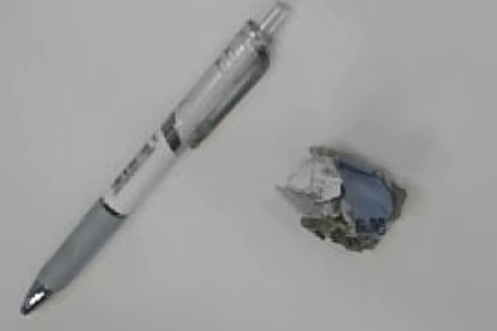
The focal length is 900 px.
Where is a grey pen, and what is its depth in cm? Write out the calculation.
Position in the image: (244, 61)
Edges: (36, 307), (289, 8)
Apparent size = sqrt((289 - 36)^2 + (307 - 8)^2) = 392 px
Actual size ≈ 14.6 cm
Depth = focal length * actual size / apparent size = 900 * 14.6 / 392 = 33.5 cm
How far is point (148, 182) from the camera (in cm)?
32.5
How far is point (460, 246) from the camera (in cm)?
31.7
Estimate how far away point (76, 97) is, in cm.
33.2
